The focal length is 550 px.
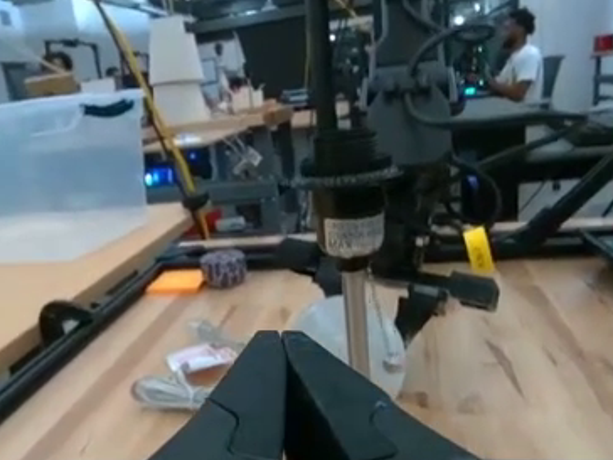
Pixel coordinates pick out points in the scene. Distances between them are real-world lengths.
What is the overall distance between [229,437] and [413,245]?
1.295 ft

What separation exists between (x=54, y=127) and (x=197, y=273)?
325mm

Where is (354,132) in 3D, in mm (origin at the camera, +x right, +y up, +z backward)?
(24, 52, -301)

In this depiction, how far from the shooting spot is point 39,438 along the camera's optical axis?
367mm

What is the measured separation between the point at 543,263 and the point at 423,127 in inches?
11.46

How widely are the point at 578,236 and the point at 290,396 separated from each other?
2.175 feet

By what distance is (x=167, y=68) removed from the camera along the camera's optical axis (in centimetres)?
227.0

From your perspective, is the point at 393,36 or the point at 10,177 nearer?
the point at 393,36

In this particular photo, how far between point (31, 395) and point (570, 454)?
40.0 cm

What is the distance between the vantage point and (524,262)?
637 mm

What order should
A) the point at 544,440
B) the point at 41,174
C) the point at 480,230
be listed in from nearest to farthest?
the point at 544,440 → the point at 480,230 → the point at 41,174

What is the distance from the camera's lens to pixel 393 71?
0.42m

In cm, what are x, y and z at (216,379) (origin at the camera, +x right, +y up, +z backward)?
(-7.4, -12.2, -43.2)

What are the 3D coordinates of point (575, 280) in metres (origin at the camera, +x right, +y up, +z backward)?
(0.261, -0.051, -0.567)

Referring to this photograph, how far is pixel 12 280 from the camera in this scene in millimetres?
675

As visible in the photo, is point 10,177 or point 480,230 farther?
point 10,177

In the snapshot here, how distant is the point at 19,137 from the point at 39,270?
0.688ft

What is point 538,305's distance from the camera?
517mm

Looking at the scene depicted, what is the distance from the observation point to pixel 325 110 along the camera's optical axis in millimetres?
317

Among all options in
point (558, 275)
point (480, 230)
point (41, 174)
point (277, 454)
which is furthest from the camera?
point (41, 174)

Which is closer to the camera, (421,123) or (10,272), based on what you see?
(421,123)

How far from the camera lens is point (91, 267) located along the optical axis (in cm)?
69.2

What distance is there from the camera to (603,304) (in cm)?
51.1
